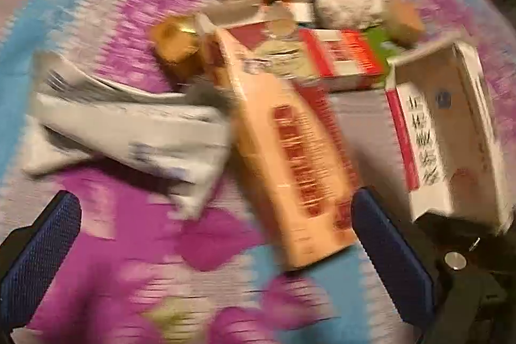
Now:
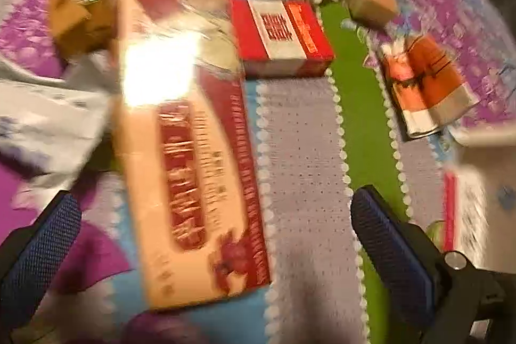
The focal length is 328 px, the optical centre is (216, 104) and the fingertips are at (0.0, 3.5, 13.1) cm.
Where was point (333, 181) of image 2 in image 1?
[400, 167]
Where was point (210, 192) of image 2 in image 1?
[322, 169]
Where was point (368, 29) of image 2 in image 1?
[403, 47]
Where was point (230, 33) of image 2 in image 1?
[306, 56]
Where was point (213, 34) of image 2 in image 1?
[296, 56]
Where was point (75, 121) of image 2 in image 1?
[206, 133]
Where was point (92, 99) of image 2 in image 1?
[213, 114]
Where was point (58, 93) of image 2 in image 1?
[182, 111]
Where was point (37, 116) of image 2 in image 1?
[171, 133]
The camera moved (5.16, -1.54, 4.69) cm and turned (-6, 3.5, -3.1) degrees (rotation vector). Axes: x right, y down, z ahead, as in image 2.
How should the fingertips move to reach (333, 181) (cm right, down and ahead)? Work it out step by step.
In image 1: (400, 167)
Lens distortion: too large to triangulate
Depth by eye ~ 19.0 cm
Right of the camera ~ 7.2 cm
Down from the camera ~ 4.8 cm
From the fingertips = (right, down, depth) - fingertips = (7.2, 4.8, 19.0) - (0.0, 3.5, 13.1) = (7.2, 1.3, 5.9) cm
Would closing now pinch that exact spot? no
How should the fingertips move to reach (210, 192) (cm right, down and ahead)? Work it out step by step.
In image 1: (322, 169)
Lens distortion: too large to triangulate
Depth by eye ~ 12.5 cm
Right of the camera = (x - centre x) * depth / focal length = (210 - 216) * 12.5 / 328 = -0.2 cm
Down from the camera = (y - centre y) * depth / focal length = (192 - 104) * 12.5 / 328 = 3.4 cm
From the fingertips = (right, down, depth) - fingertips = (-0.2, 3.4, 12.5) - (0.0, 3.5, 13.1) = (-0.2, -0.1, -0.6) cm
Would closing now pinch that exact spot? yes
